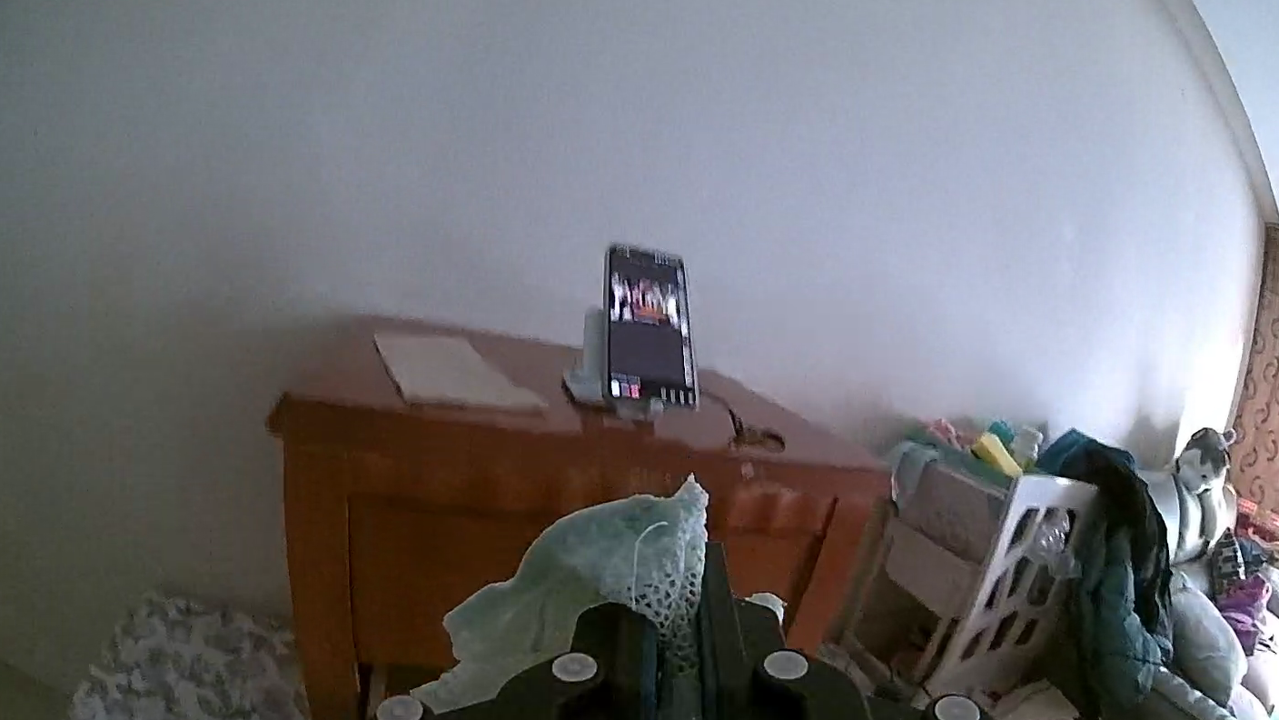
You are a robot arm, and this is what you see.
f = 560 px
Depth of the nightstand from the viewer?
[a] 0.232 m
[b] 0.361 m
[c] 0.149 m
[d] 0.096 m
b
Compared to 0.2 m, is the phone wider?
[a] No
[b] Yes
a
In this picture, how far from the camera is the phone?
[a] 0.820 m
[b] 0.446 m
b
